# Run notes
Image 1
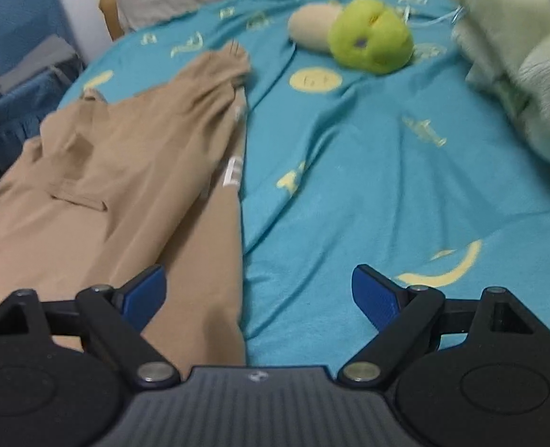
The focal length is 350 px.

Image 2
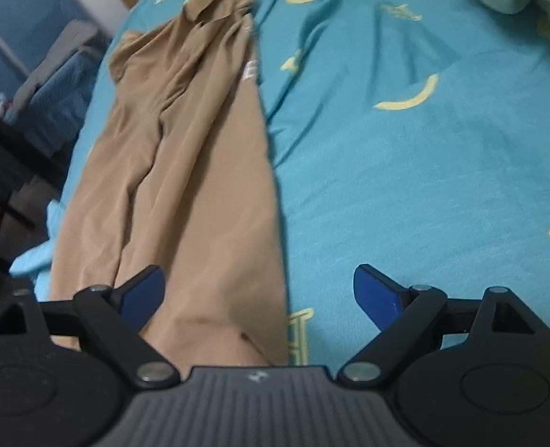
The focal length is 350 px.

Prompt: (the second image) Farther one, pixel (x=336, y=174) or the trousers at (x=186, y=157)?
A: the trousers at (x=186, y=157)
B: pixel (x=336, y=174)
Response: A

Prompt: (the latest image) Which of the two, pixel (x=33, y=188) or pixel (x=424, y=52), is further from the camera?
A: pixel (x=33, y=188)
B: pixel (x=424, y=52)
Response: A

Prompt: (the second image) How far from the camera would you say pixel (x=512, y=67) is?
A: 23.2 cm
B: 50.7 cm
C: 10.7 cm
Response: A

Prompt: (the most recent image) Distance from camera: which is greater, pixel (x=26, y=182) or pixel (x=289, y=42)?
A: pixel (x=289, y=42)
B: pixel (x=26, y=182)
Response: B

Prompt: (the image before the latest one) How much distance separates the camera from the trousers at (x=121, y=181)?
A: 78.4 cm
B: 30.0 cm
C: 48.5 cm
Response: B

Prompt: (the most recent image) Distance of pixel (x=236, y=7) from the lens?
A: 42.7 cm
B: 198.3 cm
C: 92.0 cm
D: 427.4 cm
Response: A

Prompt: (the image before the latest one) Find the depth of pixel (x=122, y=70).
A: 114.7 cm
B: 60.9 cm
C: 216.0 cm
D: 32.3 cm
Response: B

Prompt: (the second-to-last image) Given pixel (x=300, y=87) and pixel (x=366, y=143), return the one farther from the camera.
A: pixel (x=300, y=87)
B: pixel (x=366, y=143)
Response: A

